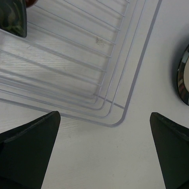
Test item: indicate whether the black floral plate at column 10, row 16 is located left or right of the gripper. Left, that's it.
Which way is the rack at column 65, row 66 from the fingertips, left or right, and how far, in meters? 0.085 meters to the left or so.
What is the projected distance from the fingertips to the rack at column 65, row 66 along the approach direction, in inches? 6.1 inches more.
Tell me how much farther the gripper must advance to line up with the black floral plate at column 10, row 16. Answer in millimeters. About 135 millimeters, forward only.
